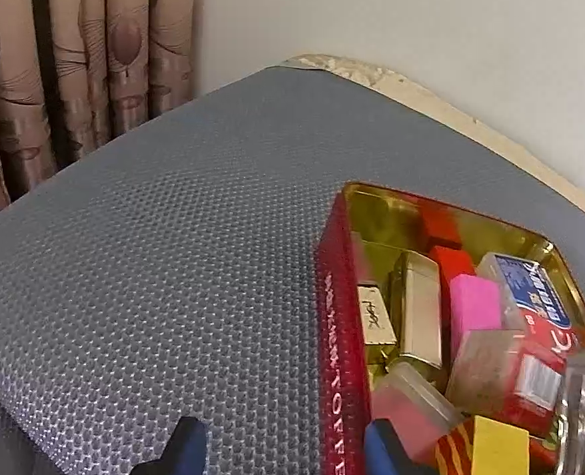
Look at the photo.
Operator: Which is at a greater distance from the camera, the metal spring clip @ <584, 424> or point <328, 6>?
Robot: point <328, 6>
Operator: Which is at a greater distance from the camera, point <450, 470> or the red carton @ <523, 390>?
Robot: red carton @ <523, 390>
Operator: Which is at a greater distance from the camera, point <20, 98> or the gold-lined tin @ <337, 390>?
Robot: point <20, 98>
